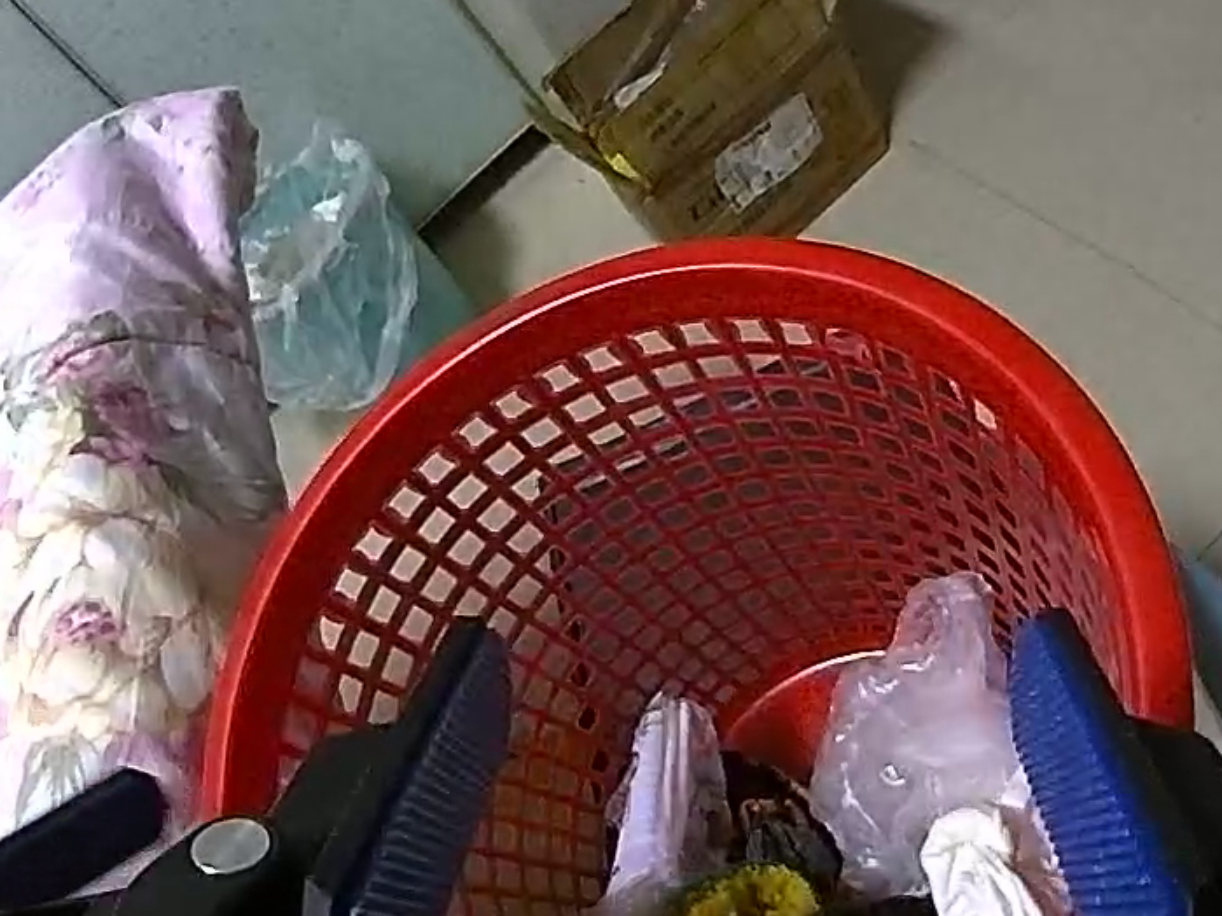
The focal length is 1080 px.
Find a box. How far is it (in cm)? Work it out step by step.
Pixel: (728, 114)
Opposite edges: (624, 197), (836, 9)
Size in the image = sqrt((836 - 624)^2 + (197 - 9)^2) = 283 px
True size ≈ 28.1 cm
Distance = focal length * true size / size in the image = 1080 * 28.1 / 283 = 107.2 cm
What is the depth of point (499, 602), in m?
0.273
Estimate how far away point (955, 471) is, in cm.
23.6
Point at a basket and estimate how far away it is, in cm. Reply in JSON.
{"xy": [698, 469], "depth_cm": 27.8}
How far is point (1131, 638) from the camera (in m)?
0.154
